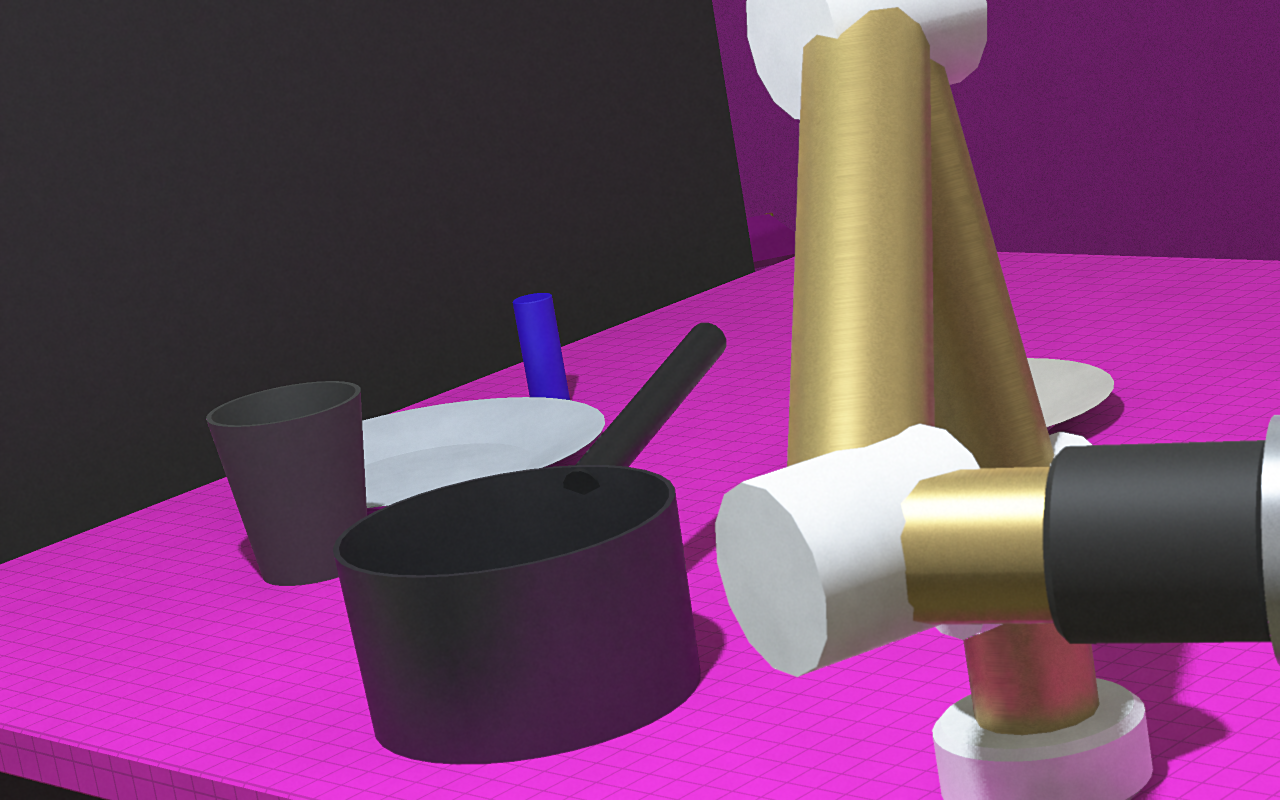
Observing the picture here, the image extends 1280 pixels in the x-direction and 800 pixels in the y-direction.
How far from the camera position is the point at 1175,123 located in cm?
514.1

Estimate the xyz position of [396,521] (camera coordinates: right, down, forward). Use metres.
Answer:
(-0.124, 0.062, 1.543)

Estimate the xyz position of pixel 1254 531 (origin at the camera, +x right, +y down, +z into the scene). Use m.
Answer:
(0.196, 0.042, 0.968)

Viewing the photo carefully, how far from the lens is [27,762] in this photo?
1.600 m

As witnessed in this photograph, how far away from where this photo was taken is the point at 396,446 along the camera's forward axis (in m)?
2.016

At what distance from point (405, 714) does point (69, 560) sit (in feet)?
1.711

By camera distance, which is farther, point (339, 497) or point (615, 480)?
point (339, 497)

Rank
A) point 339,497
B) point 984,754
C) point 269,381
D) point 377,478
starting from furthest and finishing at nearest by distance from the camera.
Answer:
point 269,381 > point 377,478 > point 339,497 > point 984,754

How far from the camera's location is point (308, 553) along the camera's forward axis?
1759mm

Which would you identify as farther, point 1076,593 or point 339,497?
point 339,497

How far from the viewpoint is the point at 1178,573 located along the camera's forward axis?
976 mm

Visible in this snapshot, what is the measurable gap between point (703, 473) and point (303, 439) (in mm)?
263

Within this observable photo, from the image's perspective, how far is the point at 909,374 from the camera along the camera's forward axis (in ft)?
3.533

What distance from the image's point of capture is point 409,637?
142.7 cm

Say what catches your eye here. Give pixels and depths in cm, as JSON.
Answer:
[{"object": "cup", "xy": [294, 474], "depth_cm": 174.1}, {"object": "pot", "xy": [535, 622], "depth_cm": 141.1}]

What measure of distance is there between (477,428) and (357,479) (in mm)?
258

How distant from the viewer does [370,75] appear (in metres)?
2.226

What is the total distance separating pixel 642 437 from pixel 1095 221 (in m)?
3.657
